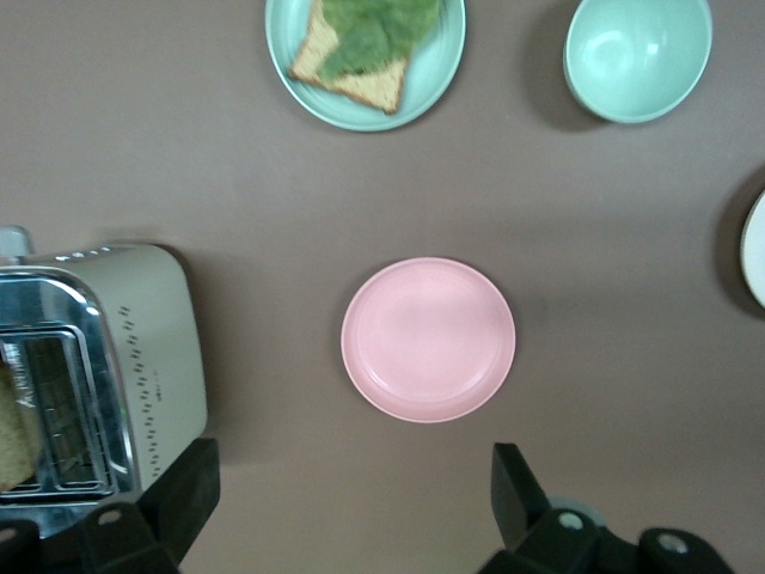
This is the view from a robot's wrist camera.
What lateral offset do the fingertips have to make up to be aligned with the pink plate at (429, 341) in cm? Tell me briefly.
Approximately 6.2 cm right.
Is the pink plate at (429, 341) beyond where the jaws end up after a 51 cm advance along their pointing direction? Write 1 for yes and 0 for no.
0
